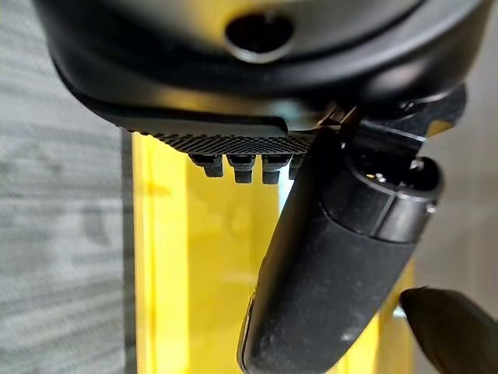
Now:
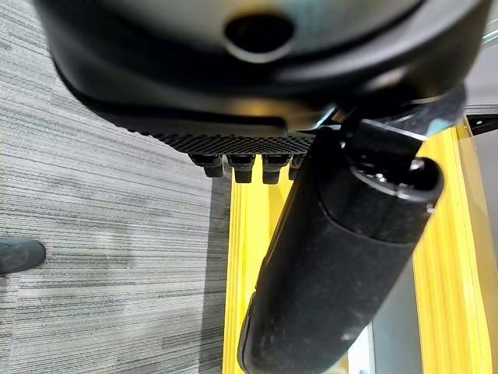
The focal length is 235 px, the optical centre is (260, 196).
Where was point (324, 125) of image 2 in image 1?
on the gripper
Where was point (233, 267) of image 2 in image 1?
[143, 173]
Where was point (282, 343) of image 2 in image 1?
on the gripper
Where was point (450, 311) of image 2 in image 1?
hidden
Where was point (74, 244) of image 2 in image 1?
out of view
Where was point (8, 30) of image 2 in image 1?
out of view
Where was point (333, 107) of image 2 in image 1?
on the gripper
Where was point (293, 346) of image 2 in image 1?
on the gripper
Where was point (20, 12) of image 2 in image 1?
out of view
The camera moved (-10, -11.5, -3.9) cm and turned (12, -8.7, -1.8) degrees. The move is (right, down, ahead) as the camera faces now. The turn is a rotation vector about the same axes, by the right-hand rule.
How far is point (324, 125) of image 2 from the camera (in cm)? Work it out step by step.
Match in image 1: it moves with the camera, so can't triangulate
Depth ~ 6.5 cm
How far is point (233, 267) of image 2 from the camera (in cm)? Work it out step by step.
Match in image 1: (143, 173)
Lens distortion: small
Corrected for the turn = (143, 173) rotated by (-12, 8.7, 1.8) degrees = (185, 219)
Shift in x = 185 - 233 = -48 px
Pixels from centre = 185 - 260 = -75 px
Depth = (focal length * move right - pixels from centre * move ahead) / shift = (235 * (-10) - (-75) * (-3.9)) / (-48) = (-2350 - 292.5) / (-48) = -2642.5 / (-48) = 55.1 cm
